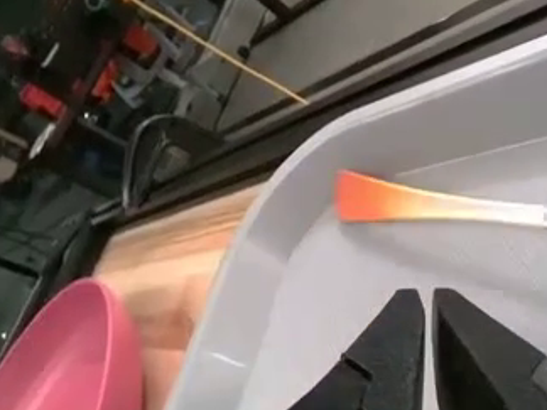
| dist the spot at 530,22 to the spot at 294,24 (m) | 2.924 |
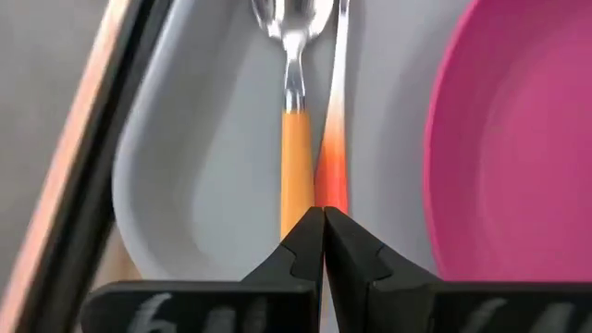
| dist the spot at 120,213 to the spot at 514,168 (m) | 0.187 |
